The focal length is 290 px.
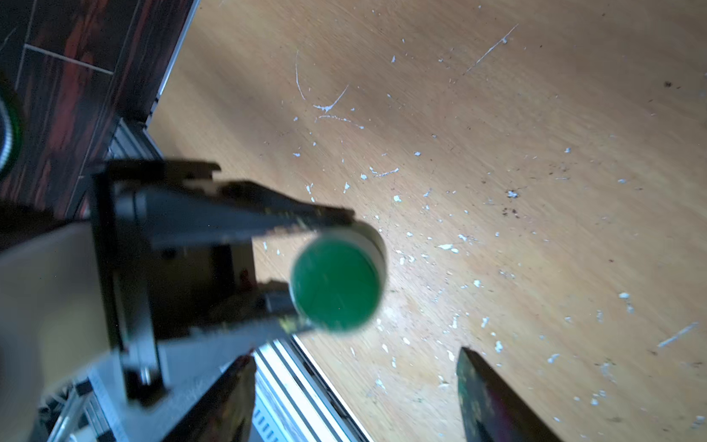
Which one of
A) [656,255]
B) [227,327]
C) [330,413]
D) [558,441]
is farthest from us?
[330,413]

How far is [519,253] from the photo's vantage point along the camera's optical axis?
28.0cm

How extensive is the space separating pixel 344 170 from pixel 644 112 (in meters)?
0.280

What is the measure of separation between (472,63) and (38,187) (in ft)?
2.611

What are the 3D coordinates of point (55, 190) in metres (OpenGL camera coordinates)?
(-0.615, 0.060, -0.576)

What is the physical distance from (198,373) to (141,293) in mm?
37

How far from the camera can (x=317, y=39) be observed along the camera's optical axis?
14.27 inches

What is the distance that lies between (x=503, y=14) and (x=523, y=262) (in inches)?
8.88

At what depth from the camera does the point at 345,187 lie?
358mm

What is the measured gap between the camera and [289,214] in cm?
11.3

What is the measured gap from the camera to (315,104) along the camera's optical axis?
0.369m

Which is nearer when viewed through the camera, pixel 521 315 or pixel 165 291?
pixel 165 291

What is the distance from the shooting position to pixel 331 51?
0.354 meters

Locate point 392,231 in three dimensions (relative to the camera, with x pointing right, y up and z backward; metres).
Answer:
(0.046, -0.010, -0.334)

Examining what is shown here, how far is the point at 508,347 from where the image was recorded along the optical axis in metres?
0.290

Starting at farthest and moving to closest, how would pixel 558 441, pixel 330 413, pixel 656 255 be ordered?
pixel 330 413, pixel 656 255, pixel 558 441

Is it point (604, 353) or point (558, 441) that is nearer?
point (558, 441)

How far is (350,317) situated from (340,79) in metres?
0.325

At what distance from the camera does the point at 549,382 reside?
0.277m

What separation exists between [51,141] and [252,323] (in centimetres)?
68.6

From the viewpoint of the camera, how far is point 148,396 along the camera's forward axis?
0.406 ft

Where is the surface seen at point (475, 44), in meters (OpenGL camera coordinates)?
(0.124, 0.168, -0.284)

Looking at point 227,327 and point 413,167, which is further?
point 413,167
